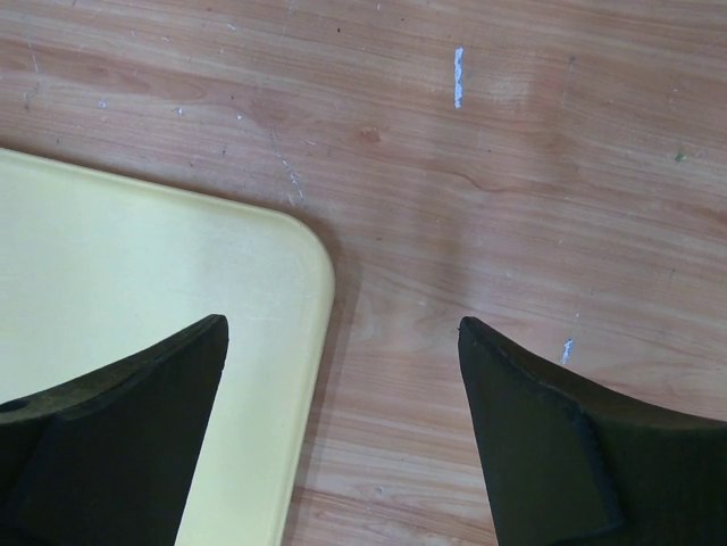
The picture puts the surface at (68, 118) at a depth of 217 mm.
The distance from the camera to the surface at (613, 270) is 212 mm.
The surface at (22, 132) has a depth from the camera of 220 mm.
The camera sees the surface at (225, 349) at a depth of 150 mm.
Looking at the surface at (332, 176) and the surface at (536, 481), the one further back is the surface at (332, 176).
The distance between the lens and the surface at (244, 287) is 224 mm.
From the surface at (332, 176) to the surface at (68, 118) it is 135 mm.
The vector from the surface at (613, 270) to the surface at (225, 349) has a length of 181 mm.
